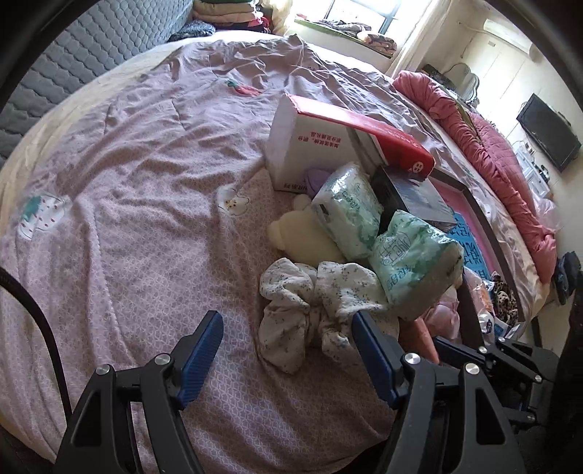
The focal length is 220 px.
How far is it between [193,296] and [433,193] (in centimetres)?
24.0

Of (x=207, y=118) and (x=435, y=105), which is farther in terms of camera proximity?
(x=435, y=105)

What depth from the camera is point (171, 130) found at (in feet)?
0.677

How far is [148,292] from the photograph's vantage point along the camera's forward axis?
12.0 cm

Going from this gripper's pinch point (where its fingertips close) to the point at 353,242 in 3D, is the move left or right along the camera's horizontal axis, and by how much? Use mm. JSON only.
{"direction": "right", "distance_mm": 44}

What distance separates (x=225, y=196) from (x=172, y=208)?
4.5cm

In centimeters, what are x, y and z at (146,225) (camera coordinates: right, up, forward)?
(-10.7, 2.2, 14.2)

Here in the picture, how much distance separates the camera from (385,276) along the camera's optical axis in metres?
0.126

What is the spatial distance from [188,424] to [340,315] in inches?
4.29

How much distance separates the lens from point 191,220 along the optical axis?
15.8 cm

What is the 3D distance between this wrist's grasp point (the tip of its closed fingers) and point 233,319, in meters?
0.035

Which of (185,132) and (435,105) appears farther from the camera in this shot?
(435,105)

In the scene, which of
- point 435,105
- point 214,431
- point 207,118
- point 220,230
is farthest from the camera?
point 435,105

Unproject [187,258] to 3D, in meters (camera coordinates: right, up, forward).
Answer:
(-0.070, -0.003, 0.142)

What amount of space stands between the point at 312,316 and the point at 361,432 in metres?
0.099

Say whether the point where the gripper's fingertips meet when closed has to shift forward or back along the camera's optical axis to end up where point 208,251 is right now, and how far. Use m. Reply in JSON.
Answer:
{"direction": "forward", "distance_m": 0.019}

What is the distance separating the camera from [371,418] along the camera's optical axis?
122mm

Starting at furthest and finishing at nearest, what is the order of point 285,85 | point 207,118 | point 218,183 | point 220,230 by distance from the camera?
point 285,85
point 207,118
point 218,183
point 220,230

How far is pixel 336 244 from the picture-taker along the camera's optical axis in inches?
6.10

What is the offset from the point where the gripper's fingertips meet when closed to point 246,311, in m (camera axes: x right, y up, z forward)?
(-0.027, -0.002, 0.007)

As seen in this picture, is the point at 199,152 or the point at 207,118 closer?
the point at 199,152

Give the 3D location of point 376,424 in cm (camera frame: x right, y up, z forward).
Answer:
(6.5, -12.6, 12.2)

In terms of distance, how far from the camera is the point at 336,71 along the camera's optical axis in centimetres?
58.4

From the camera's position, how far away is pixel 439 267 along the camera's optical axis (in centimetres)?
10.1

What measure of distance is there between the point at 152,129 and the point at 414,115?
733mm

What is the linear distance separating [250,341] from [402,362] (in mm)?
89

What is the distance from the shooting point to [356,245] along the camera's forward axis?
15.1cm
